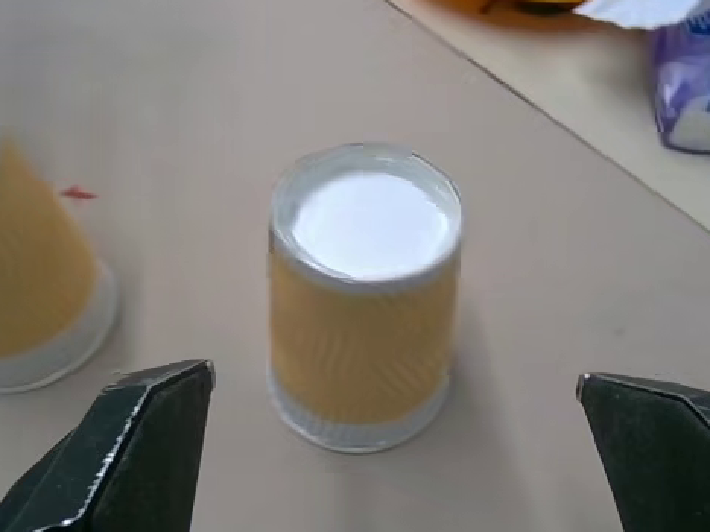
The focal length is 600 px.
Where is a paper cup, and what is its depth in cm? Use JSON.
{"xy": [365, 237], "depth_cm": 16.5}
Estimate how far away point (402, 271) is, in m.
0.16
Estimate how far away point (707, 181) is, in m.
0.30
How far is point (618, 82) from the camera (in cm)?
34.1
